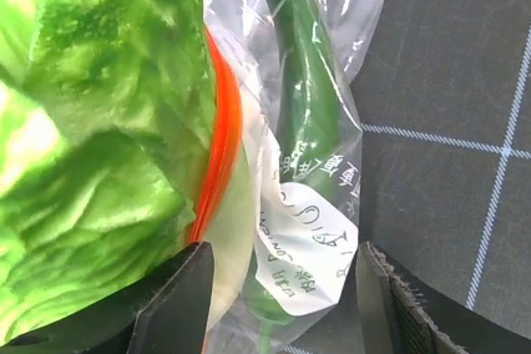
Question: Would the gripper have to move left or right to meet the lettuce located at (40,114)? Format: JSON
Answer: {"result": "left"}

